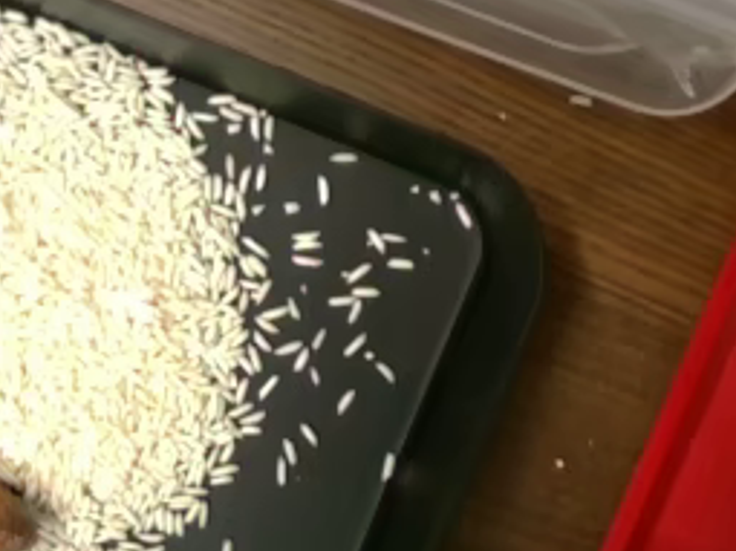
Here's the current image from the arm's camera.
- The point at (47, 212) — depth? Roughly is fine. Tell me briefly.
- 23 centimetres, roughly.
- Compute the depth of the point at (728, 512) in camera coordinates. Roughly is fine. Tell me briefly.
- 23 centimetres or so.
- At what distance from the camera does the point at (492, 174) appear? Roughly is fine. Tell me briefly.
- Roughly 22 centimetres.
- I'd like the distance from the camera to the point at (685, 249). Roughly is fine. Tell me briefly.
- The depth is 22 centimetres.
